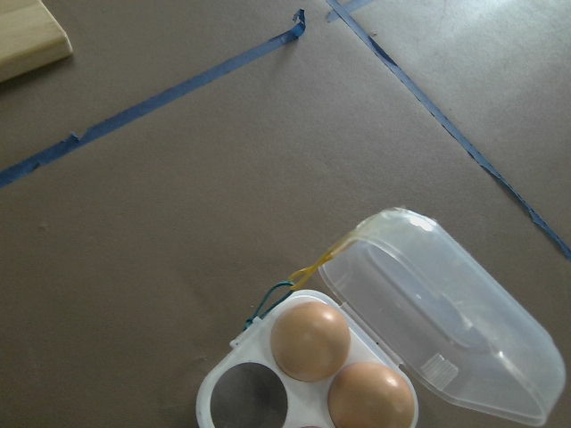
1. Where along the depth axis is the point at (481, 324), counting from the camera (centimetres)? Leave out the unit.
15.8
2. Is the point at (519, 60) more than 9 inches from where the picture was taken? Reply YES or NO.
YES
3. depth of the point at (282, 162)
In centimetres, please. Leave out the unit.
32.1
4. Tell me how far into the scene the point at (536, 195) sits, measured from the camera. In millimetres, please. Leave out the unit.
372
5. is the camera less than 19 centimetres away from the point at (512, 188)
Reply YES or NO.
NO
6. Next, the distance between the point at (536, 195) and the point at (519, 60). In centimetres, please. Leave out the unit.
16.3
